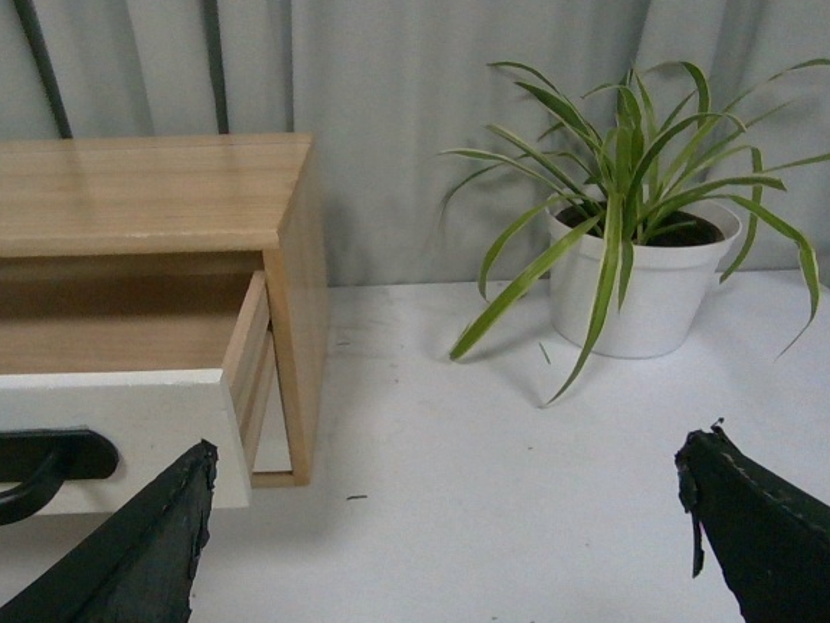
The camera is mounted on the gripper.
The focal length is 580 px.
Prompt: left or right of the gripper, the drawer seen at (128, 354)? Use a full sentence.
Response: Relative to the gripper, the drawer is on the left.

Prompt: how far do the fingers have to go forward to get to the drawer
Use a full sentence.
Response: In the gripper's forward direction, the gap from the tips to the drawer measures 23.4 cm.

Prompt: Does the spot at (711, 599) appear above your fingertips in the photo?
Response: No.

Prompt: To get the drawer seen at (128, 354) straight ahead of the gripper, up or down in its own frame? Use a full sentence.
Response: In the end effector's frame, the vertical direction toward the drawer seen at (128, 354) is down.

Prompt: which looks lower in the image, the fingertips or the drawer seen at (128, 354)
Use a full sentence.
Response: In the image, the fingertips appear lower than the drawer seen at (128, 354).

